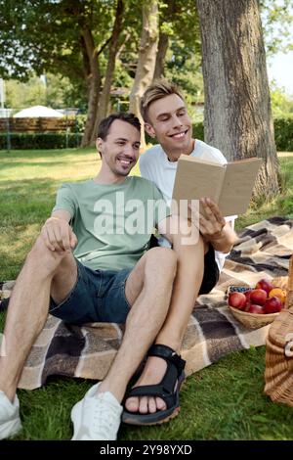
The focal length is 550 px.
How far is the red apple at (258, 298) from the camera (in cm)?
333.6
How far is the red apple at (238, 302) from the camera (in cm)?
333.0
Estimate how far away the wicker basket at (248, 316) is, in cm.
319.2
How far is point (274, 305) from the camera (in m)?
3.260
